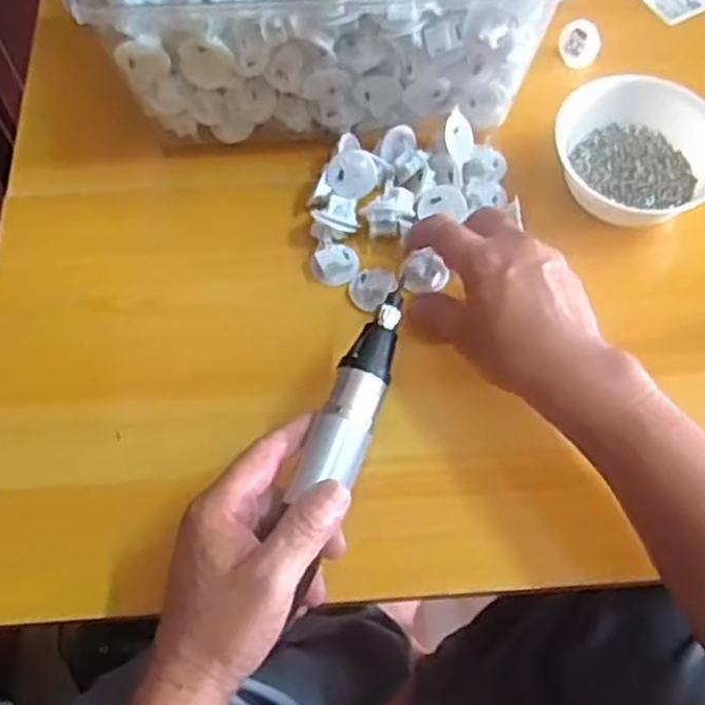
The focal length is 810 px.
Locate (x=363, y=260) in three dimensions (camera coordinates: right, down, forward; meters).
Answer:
(0.008, -0.063, 0.556)

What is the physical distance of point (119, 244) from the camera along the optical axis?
22.74 inches

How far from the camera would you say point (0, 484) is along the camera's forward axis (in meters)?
0.483

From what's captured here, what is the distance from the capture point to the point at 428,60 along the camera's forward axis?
52.6 centimetres

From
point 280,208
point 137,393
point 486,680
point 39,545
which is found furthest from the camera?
point 486,680

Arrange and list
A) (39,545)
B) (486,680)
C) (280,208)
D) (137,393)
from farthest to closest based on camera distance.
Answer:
(486,680) → (280,208) → (137,393) → (39,545)

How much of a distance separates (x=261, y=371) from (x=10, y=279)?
182 mm

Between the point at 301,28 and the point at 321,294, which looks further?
the point at 321,294

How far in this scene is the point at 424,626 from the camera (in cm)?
90.0

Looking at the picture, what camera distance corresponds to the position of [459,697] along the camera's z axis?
75.2 cm

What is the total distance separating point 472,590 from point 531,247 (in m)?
0.200

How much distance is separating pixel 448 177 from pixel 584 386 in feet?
0.662

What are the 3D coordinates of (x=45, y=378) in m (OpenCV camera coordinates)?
(-0.194, 0.017, 0.518)

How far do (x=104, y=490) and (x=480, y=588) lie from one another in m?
0.230

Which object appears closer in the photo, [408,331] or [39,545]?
[39,545]

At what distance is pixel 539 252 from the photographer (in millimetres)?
465

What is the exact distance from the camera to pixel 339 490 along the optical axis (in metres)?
0.405

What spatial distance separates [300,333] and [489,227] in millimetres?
142

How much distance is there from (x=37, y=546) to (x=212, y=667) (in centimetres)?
15.8

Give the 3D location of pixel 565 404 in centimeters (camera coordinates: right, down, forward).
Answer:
(11.4, 2.8, 42.7)

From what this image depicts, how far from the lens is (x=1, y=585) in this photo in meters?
0.458

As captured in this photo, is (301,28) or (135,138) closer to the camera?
(301,28)

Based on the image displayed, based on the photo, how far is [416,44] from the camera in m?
0.513
